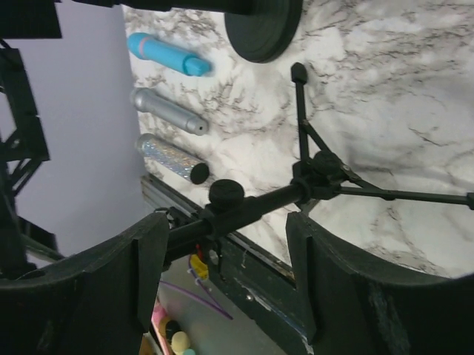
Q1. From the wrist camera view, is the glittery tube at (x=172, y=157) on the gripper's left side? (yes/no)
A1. yes

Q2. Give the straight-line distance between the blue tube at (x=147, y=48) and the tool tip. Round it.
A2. Roughly 0.44 m.

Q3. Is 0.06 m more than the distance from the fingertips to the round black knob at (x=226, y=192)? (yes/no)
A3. yes

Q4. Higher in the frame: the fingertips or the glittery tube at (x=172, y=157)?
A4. The glittery tube at (x=172, y=157).

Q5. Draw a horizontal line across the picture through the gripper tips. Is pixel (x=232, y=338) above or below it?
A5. Below.

